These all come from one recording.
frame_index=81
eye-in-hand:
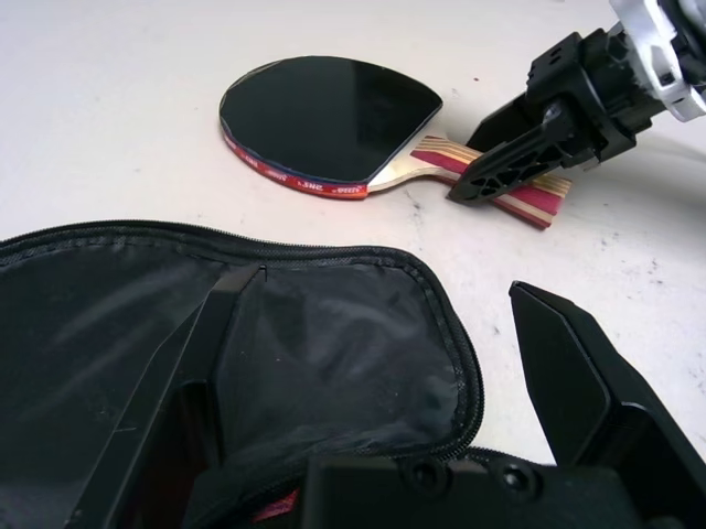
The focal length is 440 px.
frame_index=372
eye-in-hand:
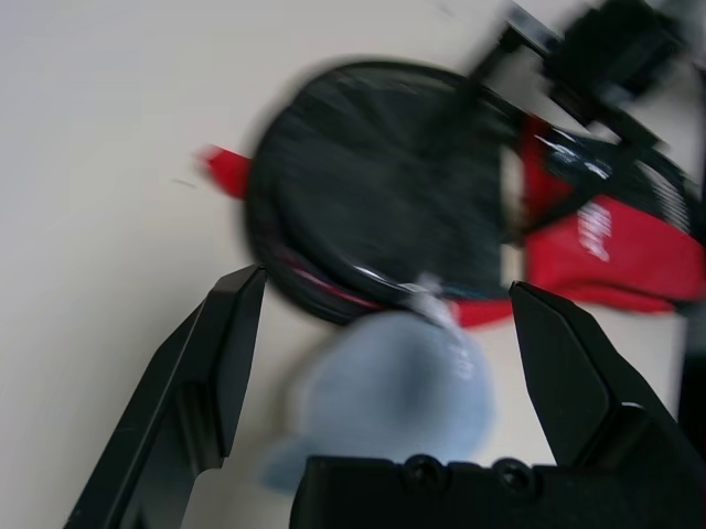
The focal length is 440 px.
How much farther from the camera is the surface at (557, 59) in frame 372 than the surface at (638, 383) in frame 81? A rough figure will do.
16 cm
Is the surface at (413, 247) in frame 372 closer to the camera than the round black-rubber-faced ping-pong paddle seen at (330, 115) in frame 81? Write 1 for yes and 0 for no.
1
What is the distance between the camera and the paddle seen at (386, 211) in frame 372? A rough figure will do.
~25 cm
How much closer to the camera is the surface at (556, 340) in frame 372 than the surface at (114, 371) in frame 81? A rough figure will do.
9 cm
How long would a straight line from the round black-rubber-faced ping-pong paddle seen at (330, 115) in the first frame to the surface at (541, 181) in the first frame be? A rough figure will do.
~16 cm
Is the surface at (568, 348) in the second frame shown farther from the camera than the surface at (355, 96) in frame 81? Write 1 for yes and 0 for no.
0
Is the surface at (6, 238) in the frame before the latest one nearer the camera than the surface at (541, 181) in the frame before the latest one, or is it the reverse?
The surface at (6, 238) in the frame before the latest one
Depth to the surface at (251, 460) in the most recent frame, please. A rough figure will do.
~21 cm
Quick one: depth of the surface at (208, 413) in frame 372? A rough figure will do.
~8 cm
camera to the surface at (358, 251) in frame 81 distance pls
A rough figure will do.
~24 cm
